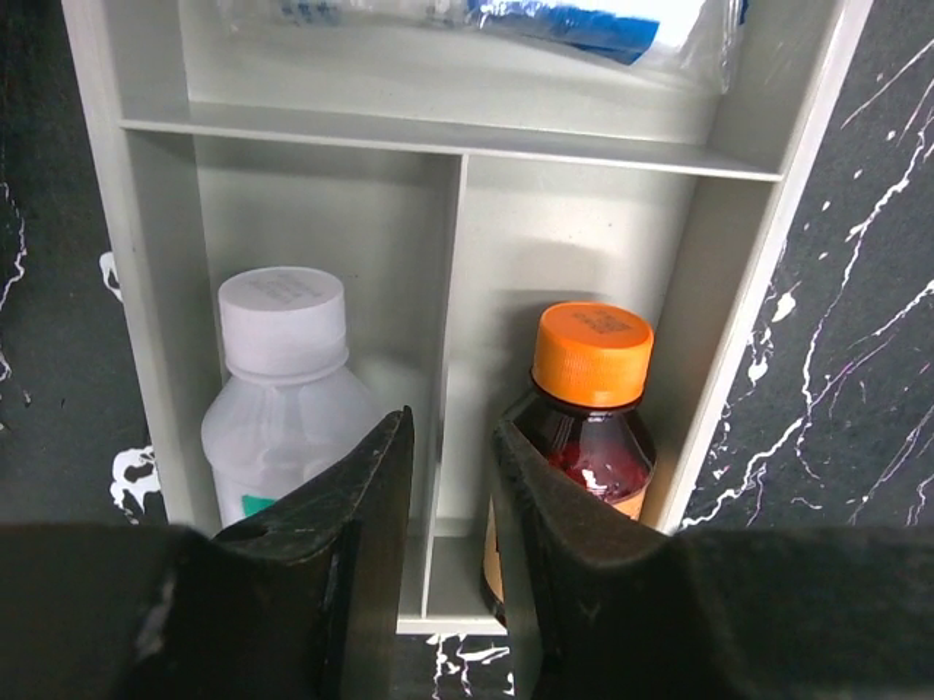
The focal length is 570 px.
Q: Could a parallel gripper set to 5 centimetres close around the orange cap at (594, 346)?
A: yep
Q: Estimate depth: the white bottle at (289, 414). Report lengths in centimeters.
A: 13 centimetres
